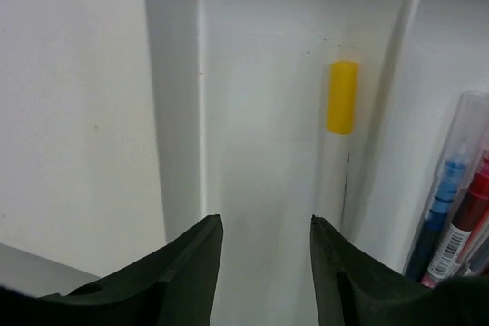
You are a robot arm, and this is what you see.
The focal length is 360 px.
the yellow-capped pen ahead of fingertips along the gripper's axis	0.05m
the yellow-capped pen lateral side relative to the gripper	right
